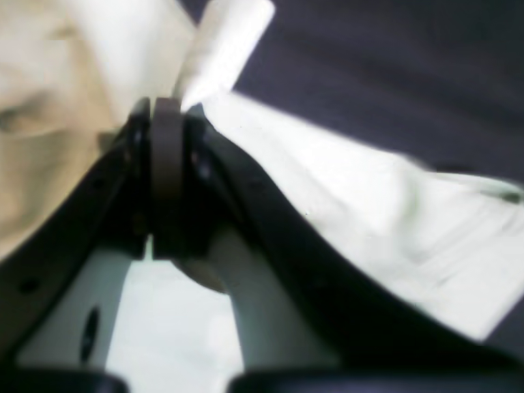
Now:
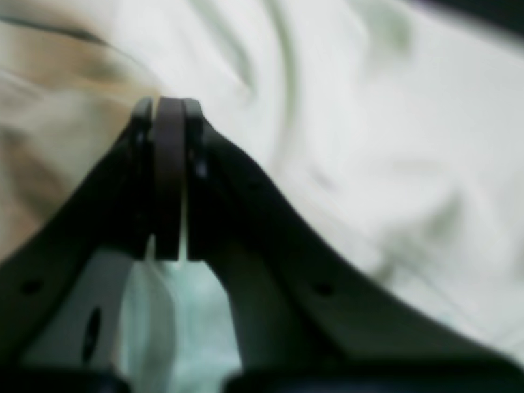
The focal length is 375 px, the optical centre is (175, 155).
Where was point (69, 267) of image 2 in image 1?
on the gripper
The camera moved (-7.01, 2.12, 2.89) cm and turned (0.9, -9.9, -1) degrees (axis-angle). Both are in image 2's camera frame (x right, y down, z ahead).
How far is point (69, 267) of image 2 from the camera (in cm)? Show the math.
In image 1: it moves with the camera, so can't triangulate
Depth ≈ 6.2 cm
